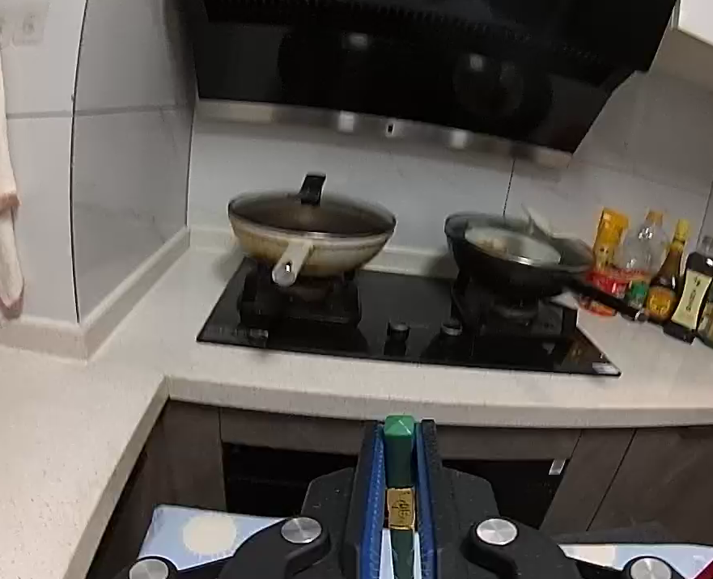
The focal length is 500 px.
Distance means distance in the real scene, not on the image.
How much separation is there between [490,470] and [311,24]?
88.6 centimetres

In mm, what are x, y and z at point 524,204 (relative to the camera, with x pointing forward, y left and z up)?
(1204, -423, 218)

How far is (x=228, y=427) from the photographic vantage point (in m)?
0.720

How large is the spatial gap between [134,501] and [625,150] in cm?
133.7

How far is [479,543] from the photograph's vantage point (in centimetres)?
7.0

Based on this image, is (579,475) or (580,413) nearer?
(580,413)

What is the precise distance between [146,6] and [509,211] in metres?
0.952

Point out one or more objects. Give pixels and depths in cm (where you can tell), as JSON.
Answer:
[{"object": "hob", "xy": [406, 329], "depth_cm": 83.3}, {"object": "green chopstick", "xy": [402, 555]}, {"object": "white counter", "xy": [479, 386], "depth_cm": 75.4}, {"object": "dark pan", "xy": [511, 256], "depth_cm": 86.1}, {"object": "lidded wok", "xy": [309, 232], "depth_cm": 82.6}]

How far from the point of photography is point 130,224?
82.8 cm

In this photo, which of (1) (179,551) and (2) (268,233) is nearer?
(1) (179,551)

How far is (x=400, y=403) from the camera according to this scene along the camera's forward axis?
0.700 meters

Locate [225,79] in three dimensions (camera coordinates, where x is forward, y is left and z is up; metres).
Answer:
(0.986, 0.289, 0.452)

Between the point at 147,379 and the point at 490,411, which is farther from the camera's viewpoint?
the point at 490,411

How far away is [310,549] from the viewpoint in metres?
0.073

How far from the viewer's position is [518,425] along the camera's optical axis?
72.5cm

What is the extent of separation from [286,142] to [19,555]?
1.008 m

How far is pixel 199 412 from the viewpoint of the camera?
706 mm

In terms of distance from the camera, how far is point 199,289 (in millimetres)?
972
